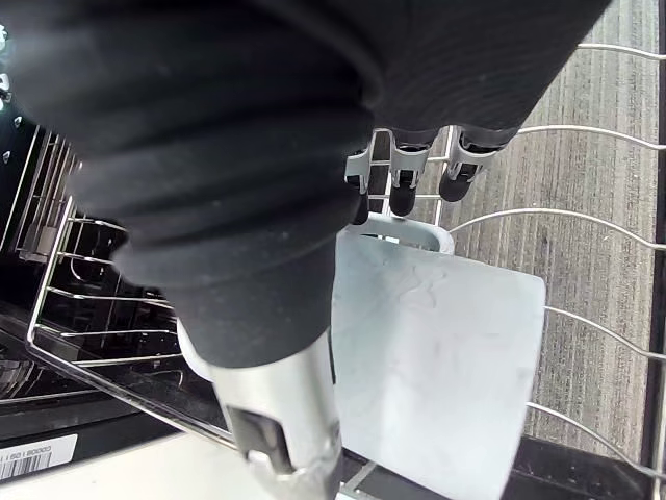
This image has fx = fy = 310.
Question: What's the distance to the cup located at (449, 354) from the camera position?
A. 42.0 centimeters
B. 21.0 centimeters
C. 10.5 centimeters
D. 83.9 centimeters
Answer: C

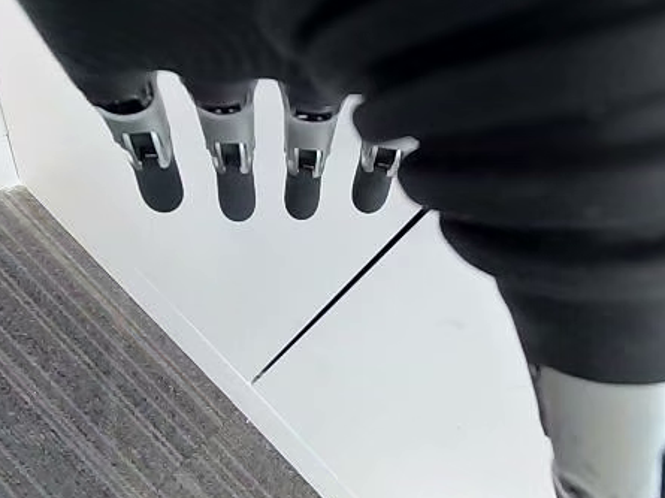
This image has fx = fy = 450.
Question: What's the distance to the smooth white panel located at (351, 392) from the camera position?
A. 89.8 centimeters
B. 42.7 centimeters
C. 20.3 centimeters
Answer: B

